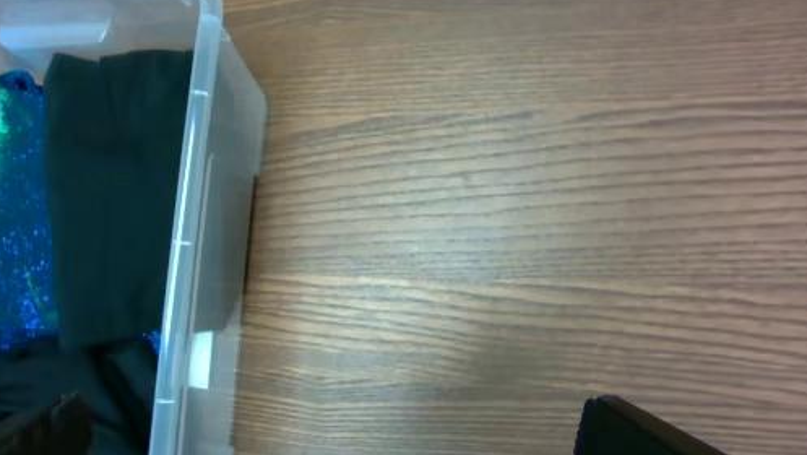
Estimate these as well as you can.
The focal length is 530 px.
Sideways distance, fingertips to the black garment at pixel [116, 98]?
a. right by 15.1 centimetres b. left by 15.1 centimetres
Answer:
b
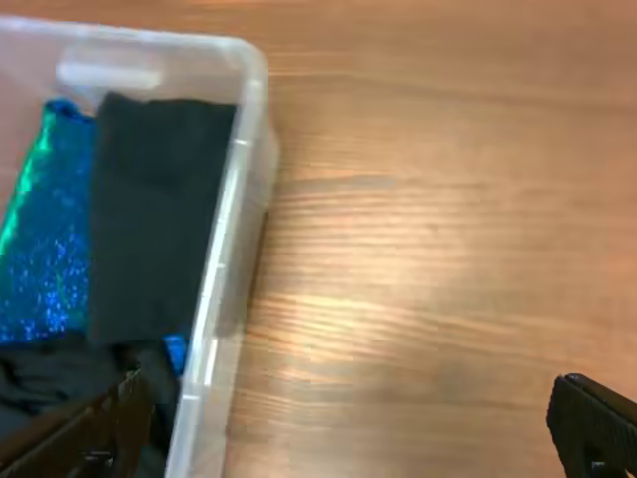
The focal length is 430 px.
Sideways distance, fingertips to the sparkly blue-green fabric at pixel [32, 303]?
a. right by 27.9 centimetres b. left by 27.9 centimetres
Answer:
b
